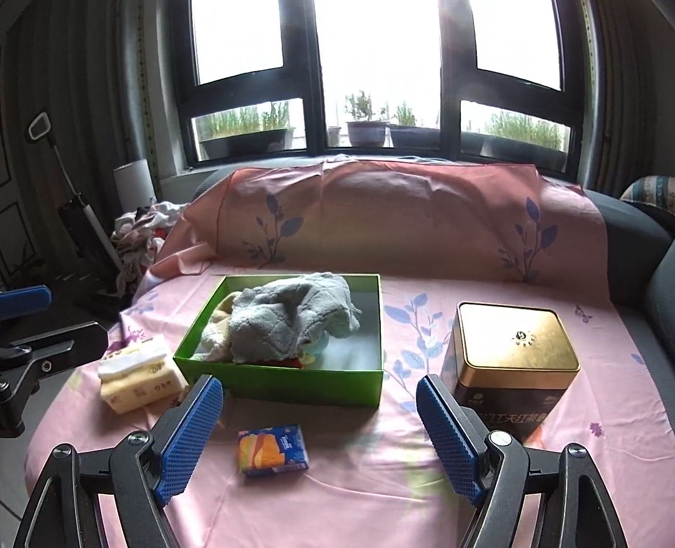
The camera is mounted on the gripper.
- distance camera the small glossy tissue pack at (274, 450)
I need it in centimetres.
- It's roughly 27 centimetres from the lens.
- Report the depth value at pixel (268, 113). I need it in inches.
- Close to 47 inches.
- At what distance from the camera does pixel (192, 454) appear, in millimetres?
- Approximately 75 millimetres.
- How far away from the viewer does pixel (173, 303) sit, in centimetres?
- Close to 54 centimetres.
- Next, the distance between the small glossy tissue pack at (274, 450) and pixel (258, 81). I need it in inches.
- 54 inches
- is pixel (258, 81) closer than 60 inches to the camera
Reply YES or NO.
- YES
